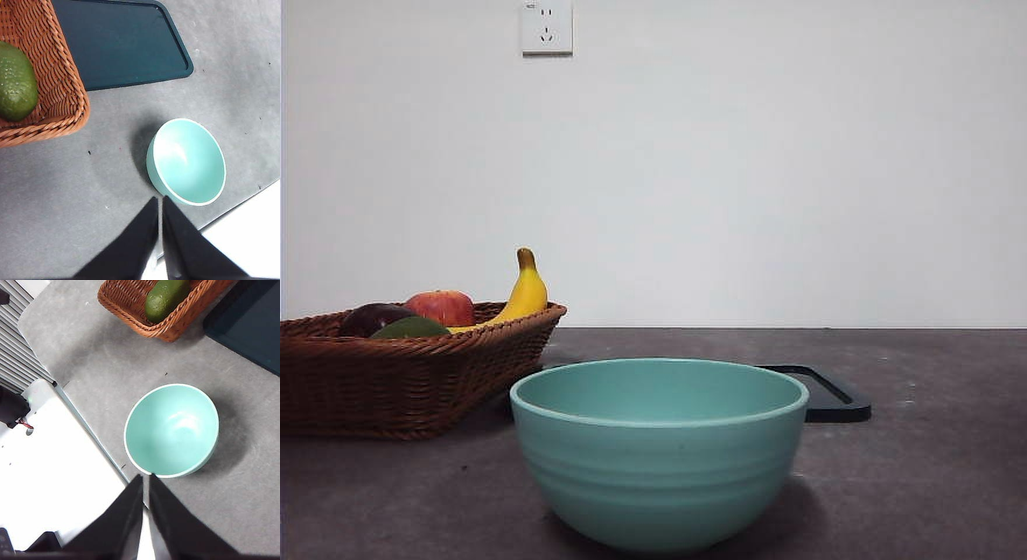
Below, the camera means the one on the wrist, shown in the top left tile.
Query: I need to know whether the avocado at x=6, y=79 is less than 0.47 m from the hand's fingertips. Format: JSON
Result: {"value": true}
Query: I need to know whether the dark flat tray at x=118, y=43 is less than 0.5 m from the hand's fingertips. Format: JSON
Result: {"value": true}
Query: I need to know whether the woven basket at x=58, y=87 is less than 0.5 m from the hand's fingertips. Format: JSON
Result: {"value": true}
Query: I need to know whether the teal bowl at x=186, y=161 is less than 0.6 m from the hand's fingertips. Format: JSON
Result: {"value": true}
